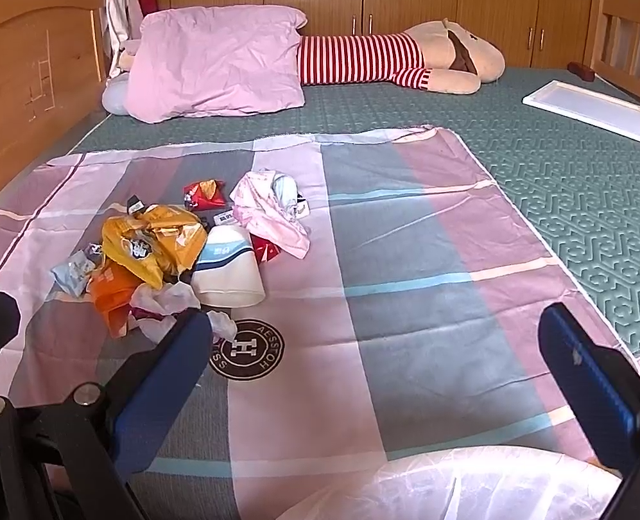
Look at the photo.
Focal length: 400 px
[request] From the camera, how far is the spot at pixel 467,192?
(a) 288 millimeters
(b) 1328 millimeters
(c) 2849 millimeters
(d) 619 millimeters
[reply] (d)
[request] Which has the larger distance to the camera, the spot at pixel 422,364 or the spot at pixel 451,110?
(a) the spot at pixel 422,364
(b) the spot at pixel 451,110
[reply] (b)
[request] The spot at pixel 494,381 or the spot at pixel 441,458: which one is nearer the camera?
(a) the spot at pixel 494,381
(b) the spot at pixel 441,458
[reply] (b)
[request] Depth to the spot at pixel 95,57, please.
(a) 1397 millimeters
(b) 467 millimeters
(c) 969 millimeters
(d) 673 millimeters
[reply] (c)
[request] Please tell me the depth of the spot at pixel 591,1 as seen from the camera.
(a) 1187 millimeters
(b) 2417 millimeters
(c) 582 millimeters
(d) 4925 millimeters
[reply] (a)
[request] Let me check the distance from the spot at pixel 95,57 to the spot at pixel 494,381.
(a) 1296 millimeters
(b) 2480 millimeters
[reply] (a)
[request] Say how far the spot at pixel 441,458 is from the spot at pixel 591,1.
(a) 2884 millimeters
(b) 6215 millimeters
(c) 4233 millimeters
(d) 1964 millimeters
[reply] (d)
